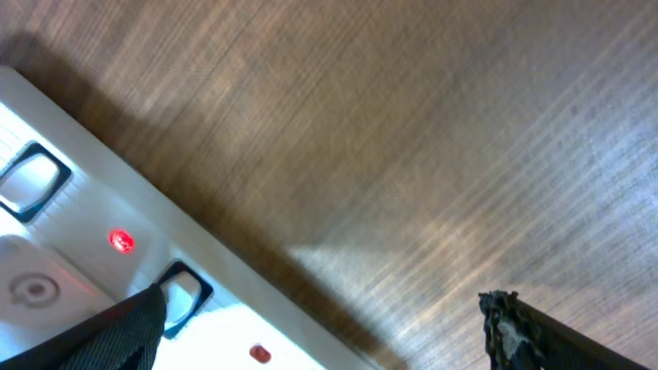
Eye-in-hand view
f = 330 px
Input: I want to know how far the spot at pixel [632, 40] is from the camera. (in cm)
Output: approximately 9.0 centimetres
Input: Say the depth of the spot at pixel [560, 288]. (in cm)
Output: approximately 10.8 centimetres
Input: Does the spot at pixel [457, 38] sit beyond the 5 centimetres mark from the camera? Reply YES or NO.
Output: YES
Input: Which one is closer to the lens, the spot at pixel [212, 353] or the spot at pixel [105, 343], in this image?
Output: the spot at pixel [105, 343]
